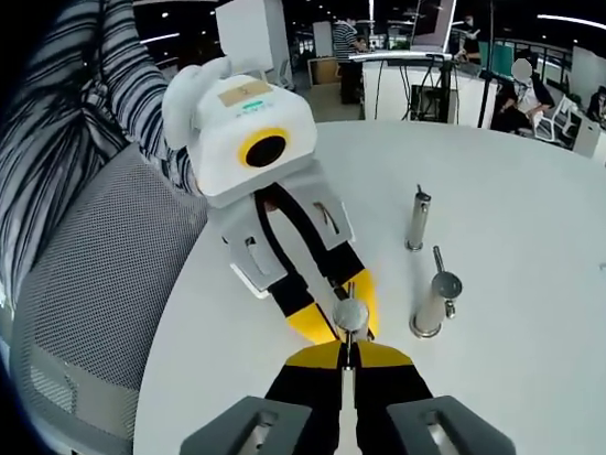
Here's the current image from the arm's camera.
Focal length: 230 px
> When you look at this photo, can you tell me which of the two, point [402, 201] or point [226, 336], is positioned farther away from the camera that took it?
point [402, 201]
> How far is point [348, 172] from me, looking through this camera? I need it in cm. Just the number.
33.4
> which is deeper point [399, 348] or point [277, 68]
point [277, 68]
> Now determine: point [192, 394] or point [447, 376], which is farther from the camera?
point [192, 394]
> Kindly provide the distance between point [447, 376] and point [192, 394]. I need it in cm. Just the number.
21.0
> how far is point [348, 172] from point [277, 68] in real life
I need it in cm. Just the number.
380.6
